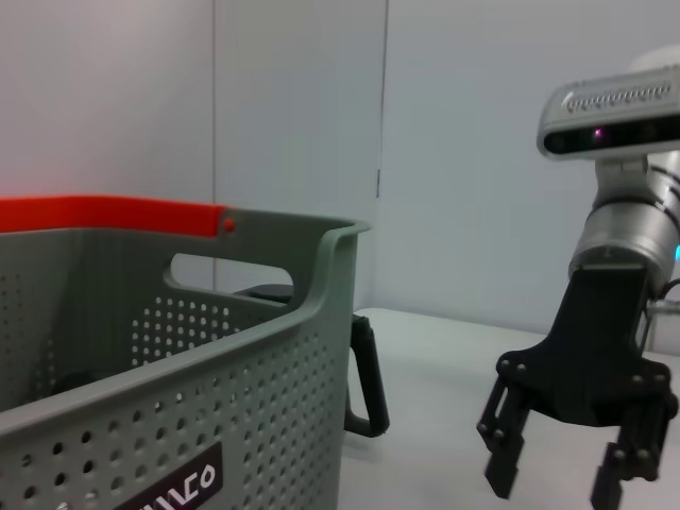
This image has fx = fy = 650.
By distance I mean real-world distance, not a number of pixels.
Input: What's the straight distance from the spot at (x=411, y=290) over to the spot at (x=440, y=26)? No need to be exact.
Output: 37 cm
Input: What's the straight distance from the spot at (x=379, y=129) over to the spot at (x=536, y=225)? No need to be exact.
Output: 26 cm
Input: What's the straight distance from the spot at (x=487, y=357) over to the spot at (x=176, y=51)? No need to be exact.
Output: 47 cm
